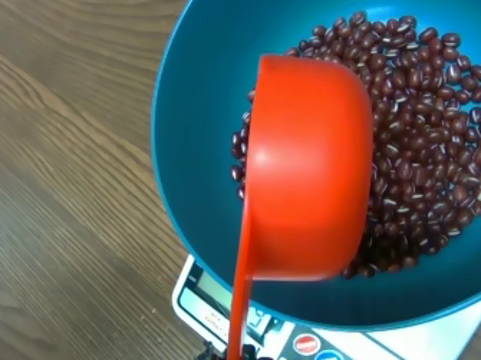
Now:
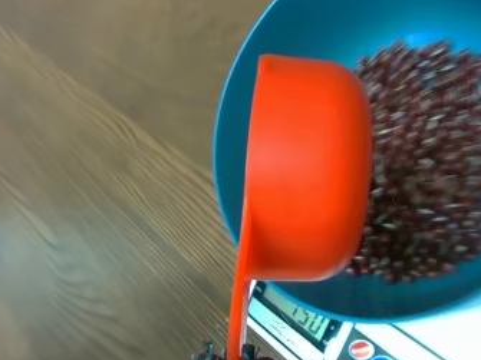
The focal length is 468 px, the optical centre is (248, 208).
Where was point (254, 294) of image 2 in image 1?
[188, 284]
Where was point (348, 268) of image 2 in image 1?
hidden
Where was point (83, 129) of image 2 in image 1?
out of view
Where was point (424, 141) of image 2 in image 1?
[390, 125]
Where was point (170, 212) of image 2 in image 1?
[85, 190]
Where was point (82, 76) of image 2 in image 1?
out of view
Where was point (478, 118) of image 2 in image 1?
[444, 103]
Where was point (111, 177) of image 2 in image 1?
[12, 146]
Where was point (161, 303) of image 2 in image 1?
[75, 291]
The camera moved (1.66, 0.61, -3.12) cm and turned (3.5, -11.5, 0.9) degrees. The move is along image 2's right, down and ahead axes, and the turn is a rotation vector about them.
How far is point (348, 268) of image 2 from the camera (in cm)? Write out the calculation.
In image 1: hidden, so can't triangulate
Depth: about 23.3 cm
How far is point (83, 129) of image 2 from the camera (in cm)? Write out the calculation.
In image 1: out of view, so can't triangulate
Depth: about 52.3 cm
